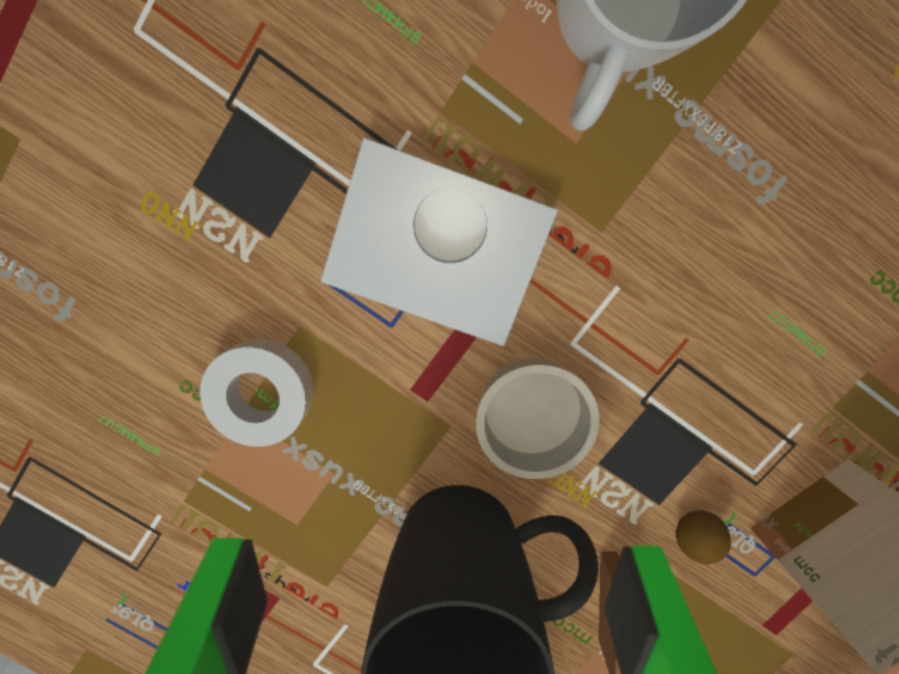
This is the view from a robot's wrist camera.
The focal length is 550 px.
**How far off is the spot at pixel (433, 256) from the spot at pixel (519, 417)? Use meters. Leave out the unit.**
0.11

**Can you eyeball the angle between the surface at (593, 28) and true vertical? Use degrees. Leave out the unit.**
0

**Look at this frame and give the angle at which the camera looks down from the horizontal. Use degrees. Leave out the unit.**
75

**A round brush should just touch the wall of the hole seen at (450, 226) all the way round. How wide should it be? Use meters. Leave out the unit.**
0.04

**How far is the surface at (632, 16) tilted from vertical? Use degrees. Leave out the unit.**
90

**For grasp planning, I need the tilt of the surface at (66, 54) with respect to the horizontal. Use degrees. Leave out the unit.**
0

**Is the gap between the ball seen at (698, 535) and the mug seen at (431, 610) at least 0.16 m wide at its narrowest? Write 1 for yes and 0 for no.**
0

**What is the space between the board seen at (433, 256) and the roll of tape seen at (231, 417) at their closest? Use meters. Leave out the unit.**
0.05

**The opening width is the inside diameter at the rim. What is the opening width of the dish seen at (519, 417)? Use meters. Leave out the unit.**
0.06

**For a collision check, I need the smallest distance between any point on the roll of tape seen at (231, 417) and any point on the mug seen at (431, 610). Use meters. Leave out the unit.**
0.09

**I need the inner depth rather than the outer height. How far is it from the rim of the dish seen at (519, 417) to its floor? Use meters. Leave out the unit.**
0.02

